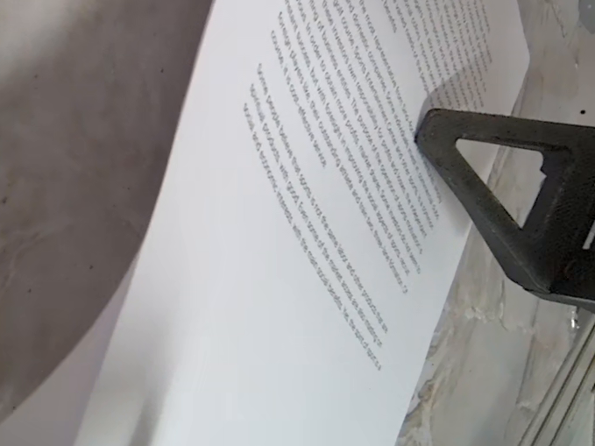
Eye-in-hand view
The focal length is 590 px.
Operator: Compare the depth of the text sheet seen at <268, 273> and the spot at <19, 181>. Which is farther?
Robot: text sheet seen at <268, 273>
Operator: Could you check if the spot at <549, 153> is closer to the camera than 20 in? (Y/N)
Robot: Y
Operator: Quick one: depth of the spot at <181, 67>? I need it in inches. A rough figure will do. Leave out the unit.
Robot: 6
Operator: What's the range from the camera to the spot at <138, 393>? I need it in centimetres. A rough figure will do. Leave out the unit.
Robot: 14
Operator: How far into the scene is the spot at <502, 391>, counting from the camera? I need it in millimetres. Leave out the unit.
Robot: 399
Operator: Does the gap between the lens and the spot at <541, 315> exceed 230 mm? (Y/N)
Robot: Y
